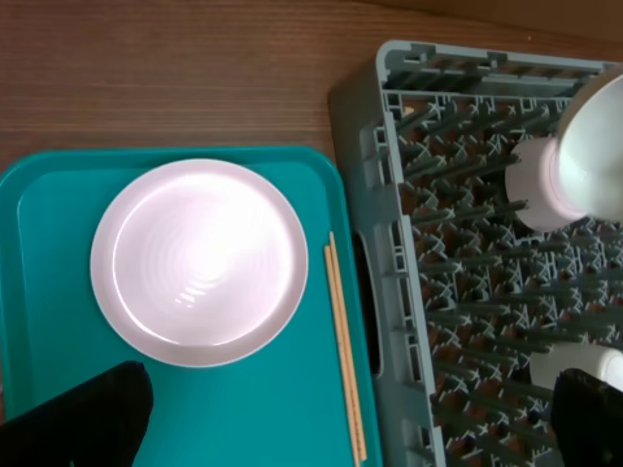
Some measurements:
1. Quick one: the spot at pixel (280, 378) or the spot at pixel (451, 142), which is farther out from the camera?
The spot at pixel (451, 142)
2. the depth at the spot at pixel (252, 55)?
17.7 inches
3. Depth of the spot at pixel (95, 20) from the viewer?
16.0 inches
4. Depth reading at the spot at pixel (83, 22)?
15.9 inches
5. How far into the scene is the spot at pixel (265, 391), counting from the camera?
16.2 inches
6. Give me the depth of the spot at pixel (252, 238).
16.5 inches
